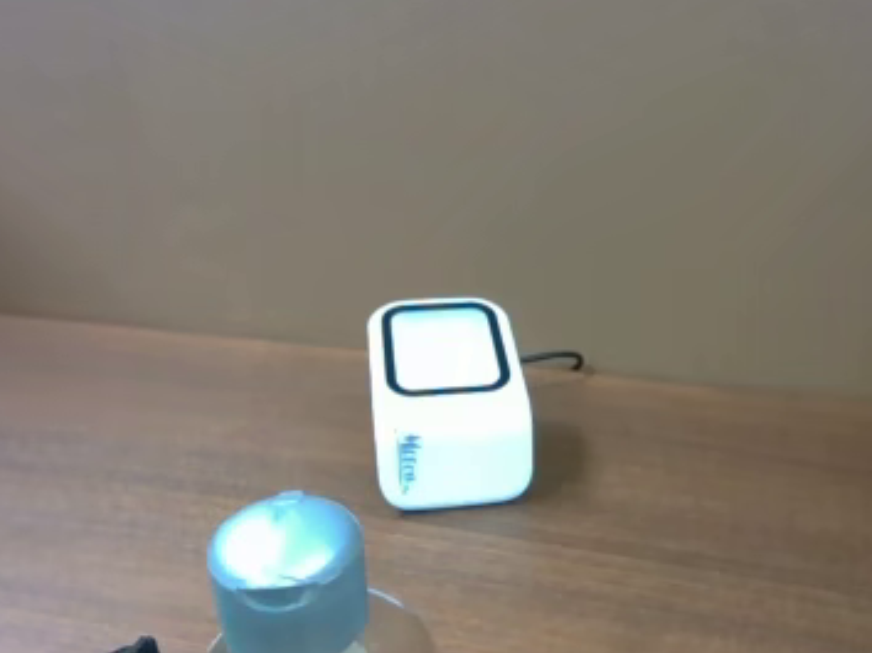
Jaw opening for the white barcode scanner (millimeters)?
89
